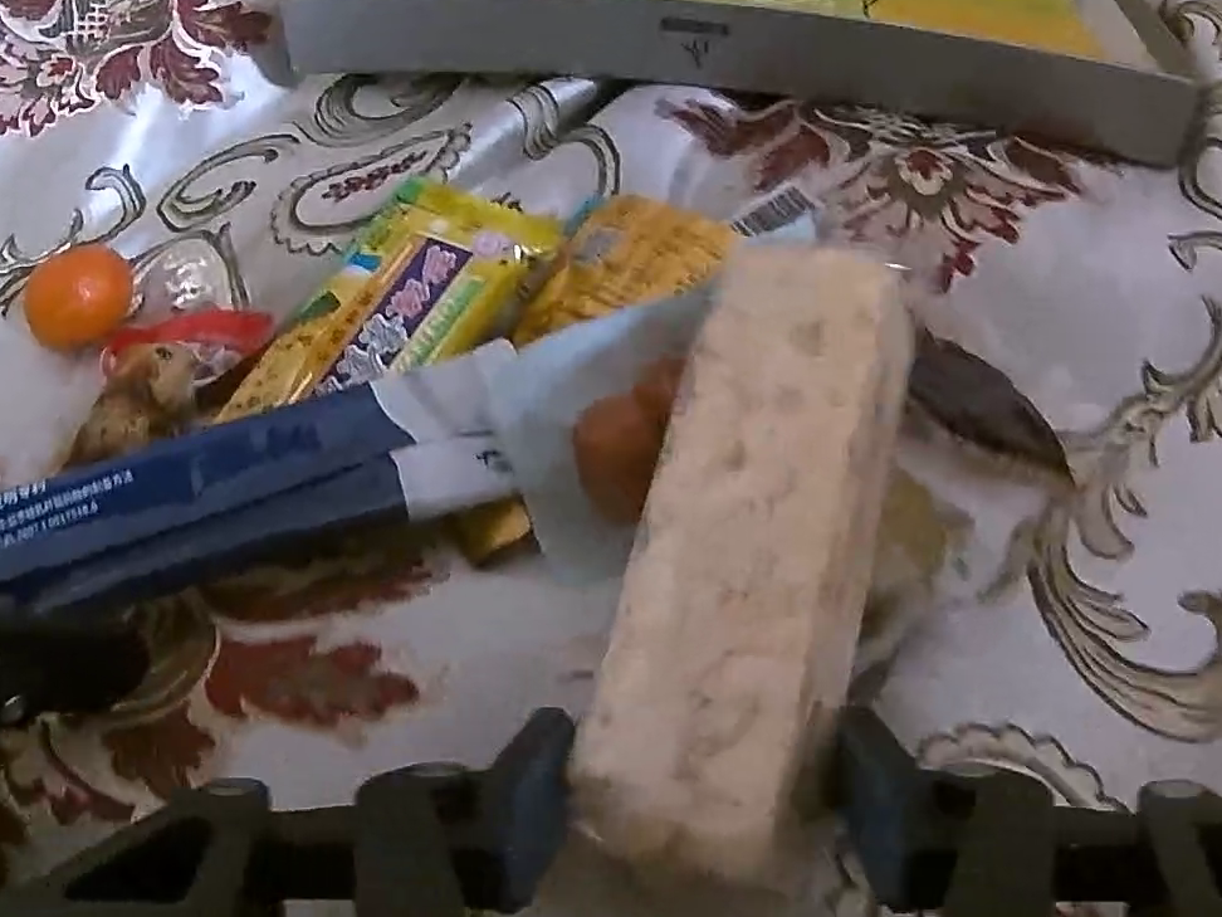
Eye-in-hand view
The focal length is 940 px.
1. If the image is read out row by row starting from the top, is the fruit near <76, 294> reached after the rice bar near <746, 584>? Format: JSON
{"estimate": "no"}
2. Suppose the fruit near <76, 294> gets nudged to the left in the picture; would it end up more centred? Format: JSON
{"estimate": "no"}
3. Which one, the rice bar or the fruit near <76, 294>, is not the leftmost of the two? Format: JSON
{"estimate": "the rice bar"}
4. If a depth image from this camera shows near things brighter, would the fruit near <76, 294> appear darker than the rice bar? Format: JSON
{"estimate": "yes"}
